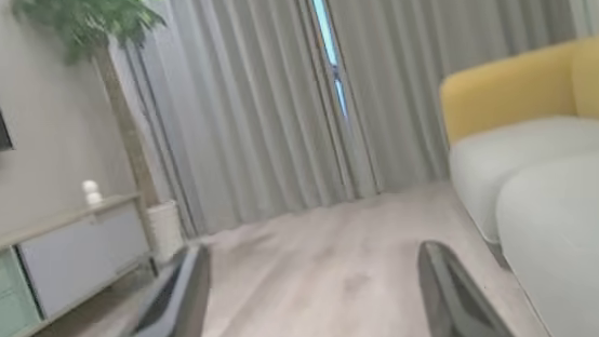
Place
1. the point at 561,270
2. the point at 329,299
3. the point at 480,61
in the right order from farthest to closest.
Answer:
the point at 480,61
the point at 329,299
the point at 561,270

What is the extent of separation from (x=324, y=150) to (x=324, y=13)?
909mm

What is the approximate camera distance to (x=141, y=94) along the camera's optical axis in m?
3.884

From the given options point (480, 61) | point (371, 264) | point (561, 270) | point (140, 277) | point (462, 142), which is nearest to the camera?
point (561, 270)

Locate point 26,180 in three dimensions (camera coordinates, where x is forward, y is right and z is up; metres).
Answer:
(2.641, -1.351, -0.064)

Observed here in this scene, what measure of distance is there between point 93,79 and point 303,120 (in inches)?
54.10

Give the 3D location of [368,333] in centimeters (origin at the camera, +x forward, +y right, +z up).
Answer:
(151.0, 20.2, -48.4)

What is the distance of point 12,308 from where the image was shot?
1897mm

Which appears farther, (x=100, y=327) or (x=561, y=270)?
(x=100, y=327)

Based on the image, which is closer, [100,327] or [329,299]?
[329,299]

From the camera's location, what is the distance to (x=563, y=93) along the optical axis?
251.3 centimetres

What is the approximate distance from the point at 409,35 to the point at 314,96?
2.422 ft

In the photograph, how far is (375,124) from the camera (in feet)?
11.890

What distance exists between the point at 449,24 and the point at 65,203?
2548mm

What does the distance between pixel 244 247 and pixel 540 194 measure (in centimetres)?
213.3

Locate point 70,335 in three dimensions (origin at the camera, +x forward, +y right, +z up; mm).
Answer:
(2282, -1006, -736)

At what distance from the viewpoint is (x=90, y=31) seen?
10.381 ft

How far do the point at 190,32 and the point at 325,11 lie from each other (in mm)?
948

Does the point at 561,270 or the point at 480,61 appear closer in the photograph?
the point at 561,270

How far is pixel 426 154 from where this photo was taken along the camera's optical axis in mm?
3586

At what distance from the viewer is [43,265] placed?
6.798 feet

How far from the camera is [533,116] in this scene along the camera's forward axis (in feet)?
8.434

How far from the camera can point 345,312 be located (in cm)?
170.7
